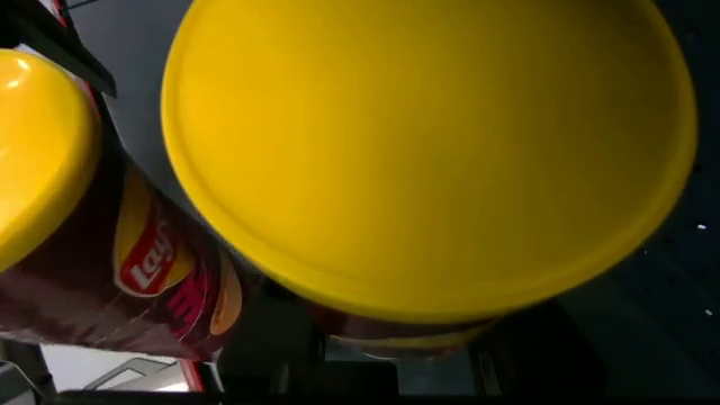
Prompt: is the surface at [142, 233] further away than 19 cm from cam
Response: No

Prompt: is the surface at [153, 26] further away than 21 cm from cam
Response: Yes

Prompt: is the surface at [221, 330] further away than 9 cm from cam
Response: Yes

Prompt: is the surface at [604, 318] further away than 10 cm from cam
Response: Yes

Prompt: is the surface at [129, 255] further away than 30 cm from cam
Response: No

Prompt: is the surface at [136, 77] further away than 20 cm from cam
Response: Yes

